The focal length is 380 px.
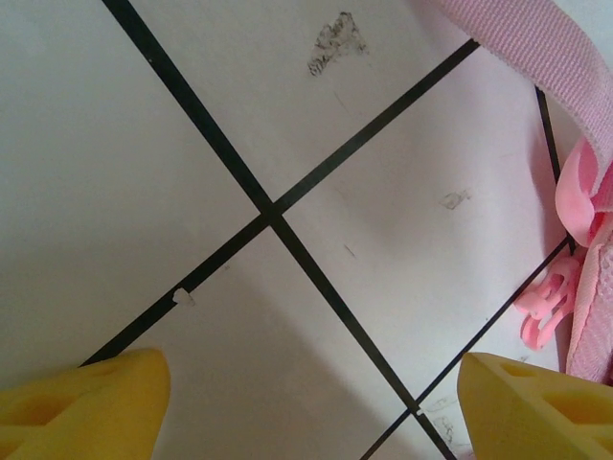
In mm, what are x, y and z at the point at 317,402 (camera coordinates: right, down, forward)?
(4, 54, 120)

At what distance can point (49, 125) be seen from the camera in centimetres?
6.9

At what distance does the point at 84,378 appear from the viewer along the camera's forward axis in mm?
74

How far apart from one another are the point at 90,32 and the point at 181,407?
8.7 centimetres

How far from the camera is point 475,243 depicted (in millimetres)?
134

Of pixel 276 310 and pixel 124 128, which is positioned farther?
pixel 276 310

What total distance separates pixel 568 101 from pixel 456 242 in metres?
0.052

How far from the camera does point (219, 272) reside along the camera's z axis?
0.092 meters

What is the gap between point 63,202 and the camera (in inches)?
2.87

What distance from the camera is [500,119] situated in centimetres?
12.2

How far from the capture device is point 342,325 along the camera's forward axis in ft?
0.378

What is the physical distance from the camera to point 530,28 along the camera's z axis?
99 mm

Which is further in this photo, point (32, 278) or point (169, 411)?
point (169, 411)

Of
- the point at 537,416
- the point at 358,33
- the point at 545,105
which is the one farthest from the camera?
the point at 545,105

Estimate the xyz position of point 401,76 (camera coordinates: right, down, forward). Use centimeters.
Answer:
(2.6, -4.1, 10.0)

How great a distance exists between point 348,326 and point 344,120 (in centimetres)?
6.1

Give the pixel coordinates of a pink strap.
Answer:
(536, 44)

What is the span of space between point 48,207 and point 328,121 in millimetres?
63
